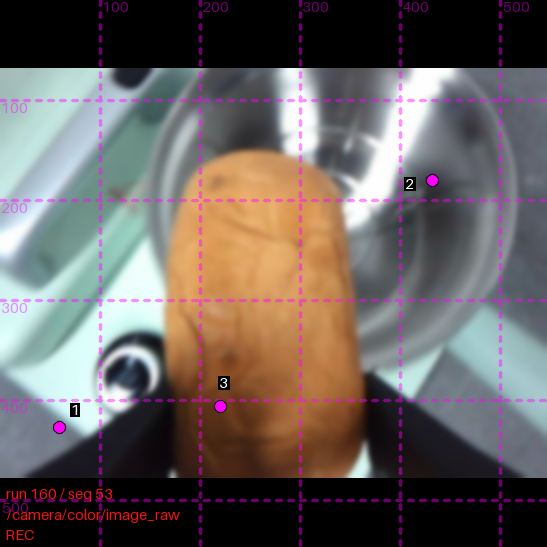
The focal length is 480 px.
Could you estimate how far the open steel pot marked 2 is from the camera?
Approx. 9.3 inches.
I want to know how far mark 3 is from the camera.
Approx. 3.8 inches.
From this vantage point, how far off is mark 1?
Approx. 12.9 inches.
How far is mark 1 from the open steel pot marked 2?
Approx. 11.2 inches.
